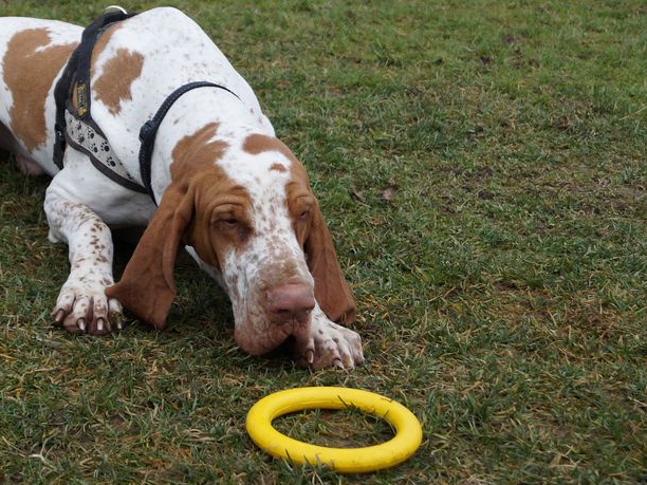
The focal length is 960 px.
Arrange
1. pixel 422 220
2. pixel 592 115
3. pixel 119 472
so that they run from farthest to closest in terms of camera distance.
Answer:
pixel 592 115
pixel 422 220
pixel 119 472

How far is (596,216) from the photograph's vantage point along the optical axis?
15.6ft

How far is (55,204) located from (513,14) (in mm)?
5171

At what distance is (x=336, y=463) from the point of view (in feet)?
9.15

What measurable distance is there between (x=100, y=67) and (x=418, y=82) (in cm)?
281

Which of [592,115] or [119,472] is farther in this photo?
[592,115]

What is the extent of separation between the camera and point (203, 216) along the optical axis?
11.0ft

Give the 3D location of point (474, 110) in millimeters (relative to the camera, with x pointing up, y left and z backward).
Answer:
(832, -947, -6066)

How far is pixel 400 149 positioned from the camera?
555cm

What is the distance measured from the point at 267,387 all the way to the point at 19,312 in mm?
1098

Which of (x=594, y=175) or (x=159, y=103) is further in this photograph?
(x=594, y=175)

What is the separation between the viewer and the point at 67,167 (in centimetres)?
432

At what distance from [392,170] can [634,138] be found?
61.6 inches

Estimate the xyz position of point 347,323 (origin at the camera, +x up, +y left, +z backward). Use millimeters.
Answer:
(-307, -89, -3617)

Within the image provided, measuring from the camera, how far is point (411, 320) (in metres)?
3.75

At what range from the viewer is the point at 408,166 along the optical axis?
5.28 m

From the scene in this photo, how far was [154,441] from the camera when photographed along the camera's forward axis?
9.73 ft

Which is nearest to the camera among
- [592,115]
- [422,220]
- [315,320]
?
[315,320]

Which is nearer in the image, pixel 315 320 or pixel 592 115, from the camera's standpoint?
pixel 315 320

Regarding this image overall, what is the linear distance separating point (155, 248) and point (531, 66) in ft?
14.1

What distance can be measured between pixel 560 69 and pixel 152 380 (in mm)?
4577

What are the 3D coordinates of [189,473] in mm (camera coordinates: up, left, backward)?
(-677, 391, -2795)

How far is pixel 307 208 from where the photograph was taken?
11.0 ft
